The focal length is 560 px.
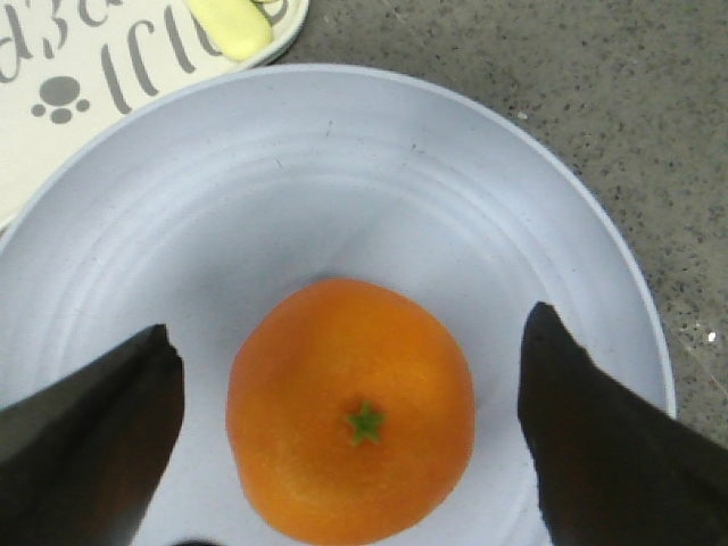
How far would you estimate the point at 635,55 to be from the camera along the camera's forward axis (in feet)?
0.777

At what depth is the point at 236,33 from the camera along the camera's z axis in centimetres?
21.8

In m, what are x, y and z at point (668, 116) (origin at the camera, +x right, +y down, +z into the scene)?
(0.125, -0.054, 0.232)

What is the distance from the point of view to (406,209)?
0.694ft

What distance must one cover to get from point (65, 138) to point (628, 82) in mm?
225

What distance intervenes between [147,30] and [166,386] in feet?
0.561

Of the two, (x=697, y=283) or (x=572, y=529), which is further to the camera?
(x=697, y=283)

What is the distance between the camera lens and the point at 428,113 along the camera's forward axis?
7.82 inches

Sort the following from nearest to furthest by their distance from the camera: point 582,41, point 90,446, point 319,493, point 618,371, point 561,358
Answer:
1. point 90,446
2. point 561,358
3. point 319,493
4. point 618,371
5. point 582,41

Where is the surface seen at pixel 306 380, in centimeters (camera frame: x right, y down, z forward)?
(-1.5, 3.4, 14.3)

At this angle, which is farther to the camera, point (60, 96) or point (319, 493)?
point (60, 96)

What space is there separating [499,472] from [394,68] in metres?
0.160

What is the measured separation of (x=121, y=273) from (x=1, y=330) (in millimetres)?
39

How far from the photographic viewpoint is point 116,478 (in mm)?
85

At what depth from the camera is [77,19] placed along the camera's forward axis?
8.73 inches

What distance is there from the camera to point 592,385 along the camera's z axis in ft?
0.289

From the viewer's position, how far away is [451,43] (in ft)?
0.767

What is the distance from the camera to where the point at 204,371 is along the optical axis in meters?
0.198

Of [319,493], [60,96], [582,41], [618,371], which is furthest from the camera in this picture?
[582,41]

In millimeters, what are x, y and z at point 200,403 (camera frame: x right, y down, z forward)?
(-57, 54, 196)

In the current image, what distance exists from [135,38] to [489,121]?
0.141m

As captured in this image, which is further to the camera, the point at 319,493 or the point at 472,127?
the point at 472,127
